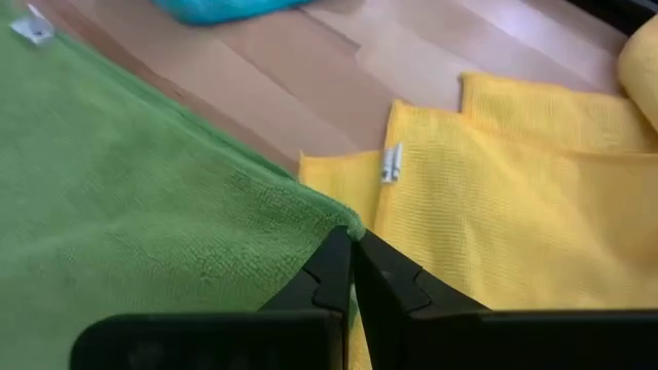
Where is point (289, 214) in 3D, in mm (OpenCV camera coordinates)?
(-18, 14, 160)

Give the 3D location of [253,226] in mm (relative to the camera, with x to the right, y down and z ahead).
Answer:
(-36, 20, 163)

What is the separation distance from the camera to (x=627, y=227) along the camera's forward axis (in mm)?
162

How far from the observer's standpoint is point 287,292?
63mm

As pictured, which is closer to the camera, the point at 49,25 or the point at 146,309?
the point at 146,309

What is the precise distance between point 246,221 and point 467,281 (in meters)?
0.109

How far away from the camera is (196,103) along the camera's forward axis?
7.95 inches

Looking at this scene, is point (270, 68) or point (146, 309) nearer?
point (146, 309)

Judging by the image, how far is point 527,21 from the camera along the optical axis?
0.747 feet

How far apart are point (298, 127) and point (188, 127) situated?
0.063 metres

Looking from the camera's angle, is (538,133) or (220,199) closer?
(220,199)

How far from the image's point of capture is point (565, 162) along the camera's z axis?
17.7 centimetres

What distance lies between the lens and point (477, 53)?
218mm

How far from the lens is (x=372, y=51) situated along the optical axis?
217 mm

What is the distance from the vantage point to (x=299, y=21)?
0.224 meters

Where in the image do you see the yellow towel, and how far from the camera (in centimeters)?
(514,185), 16.8 centimeters

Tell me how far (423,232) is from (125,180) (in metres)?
0.157

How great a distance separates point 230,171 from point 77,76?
4.81 inches
